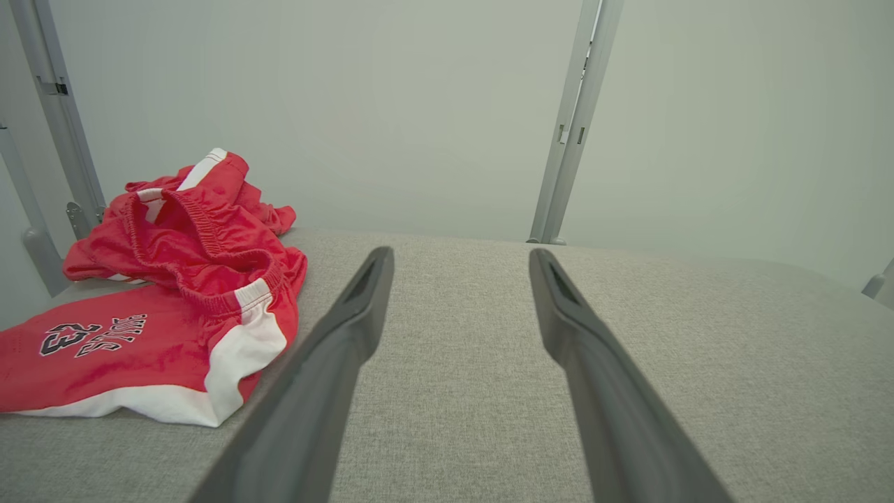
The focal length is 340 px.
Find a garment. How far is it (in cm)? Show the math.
Pixel: (167, 293)
Edges: (80, 417), (261, 202)
Apparent size = √((261 − 80)² + (417 − 202)²) = 281 px
Physical size ≈ 24.7 cm
Depth = focal length × physical size ÷ apparent size = 340 × 24.7 ÷ 281 = 29.9 cm
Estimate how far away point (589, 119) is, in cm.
70.3
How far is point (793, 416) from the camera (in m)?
0.255
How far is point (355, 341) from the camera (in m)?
0.077
